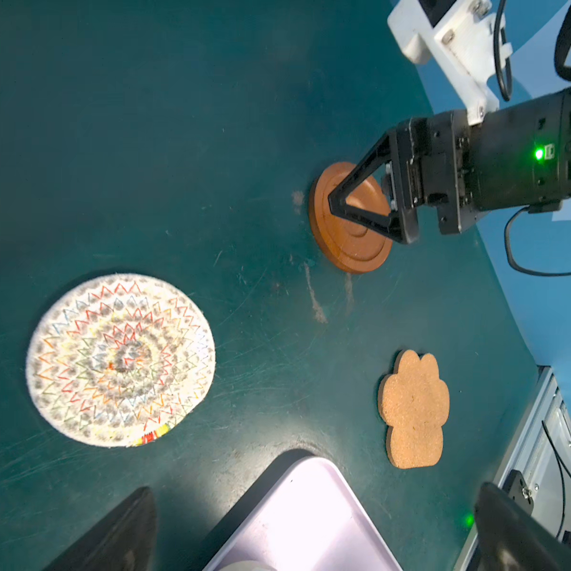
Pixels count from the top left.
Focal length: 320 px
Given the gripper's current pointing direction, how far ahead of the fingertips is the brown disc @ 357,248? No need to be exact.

26 centimeters forward.

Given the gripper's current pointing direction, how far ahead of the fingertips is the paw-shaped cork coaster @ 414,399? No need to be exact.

22 centimeters forward.

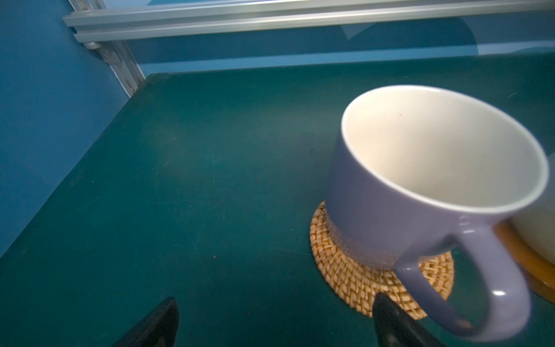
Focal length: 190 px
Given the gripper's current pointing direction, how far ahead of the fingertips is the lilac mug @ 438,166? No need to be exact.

6 centimeters forward.

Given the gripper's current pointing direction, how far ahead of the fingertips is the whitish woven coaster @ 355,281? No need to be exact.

4 centimeters forward.

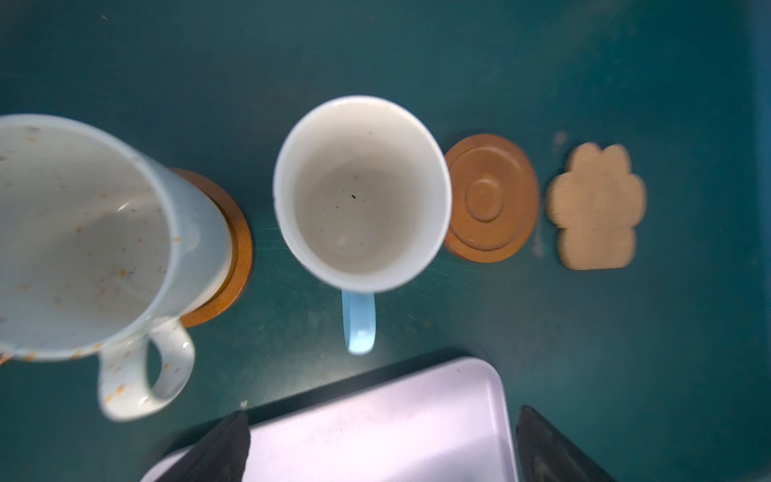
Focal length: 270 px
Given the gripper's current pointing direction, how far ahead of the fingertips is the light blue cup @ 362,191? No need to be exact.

16 centimeters forward.

